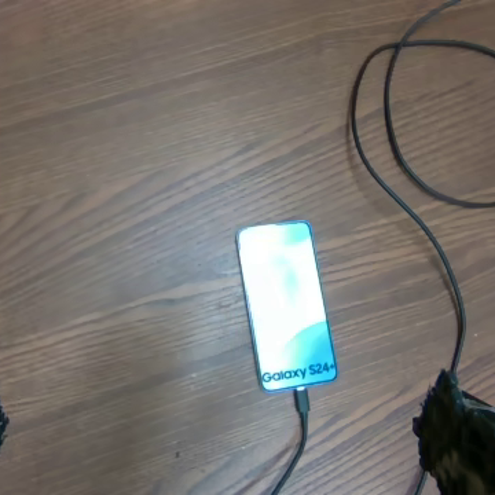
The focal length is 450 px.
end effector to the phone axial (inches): 12
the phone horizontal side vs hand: right
